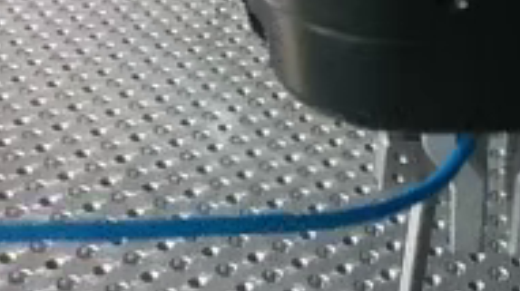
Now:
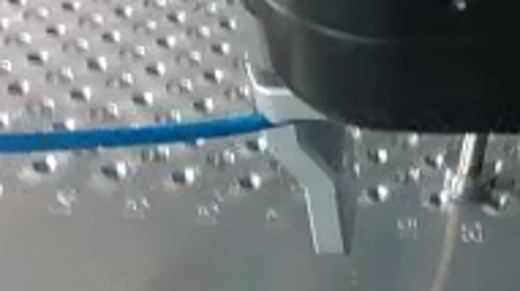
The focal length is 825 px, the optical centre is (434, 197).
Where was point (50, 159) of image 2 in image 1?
out of view
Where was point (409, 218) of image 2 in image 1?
out of view
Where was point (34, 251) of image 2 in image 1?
out of view
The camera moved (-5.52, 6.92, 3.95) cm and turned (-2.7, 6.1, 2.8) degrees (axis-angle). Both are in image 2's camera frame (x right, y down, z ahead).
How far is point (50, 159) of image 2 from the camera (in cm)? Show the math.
Same point in image 1: out of view, so can't triangulate
Depth by eye ≈ 25.2 cm
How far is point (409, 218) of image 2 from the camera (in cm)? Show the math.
Same point in image 1: out of view, so can't triangulate
Depth by eye ≈ 25.5 cm
